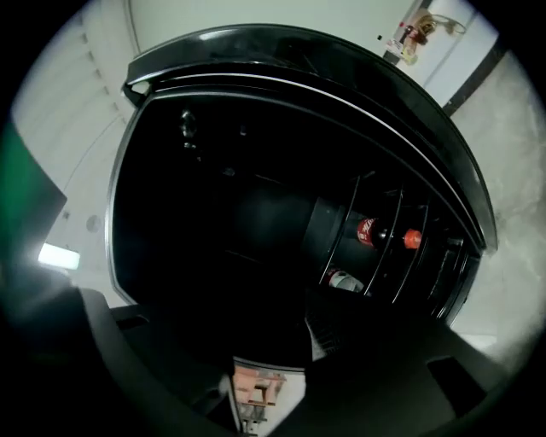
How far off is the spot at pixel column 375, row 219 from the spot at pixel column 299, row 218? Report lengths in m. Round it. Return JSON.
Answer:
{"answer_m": 0.23}
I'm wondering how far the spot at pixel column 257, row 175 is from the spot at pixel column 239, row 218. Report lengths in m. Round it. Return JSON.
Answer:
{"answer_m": 0.16}
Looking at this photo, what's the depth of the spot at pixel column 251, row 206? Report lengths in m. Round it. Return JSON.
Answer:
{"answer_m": 0.43}
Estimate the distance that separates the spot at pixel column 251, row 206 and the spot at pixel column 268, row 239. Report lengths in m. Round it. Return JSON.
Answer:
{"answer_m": 0.12}
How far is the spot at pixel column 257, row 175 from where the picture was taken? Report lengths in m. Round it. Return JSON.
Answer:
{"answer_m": 0.41}
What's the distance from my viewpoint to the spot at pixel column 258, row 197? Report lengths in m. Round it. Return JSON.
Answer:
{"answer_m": 0.43}
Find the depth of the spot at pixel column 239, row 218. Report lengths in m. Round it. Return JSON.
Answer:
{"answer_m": 0.43}
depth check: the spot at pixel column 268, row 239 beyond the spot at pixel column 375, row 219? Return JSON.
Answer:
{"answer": true}
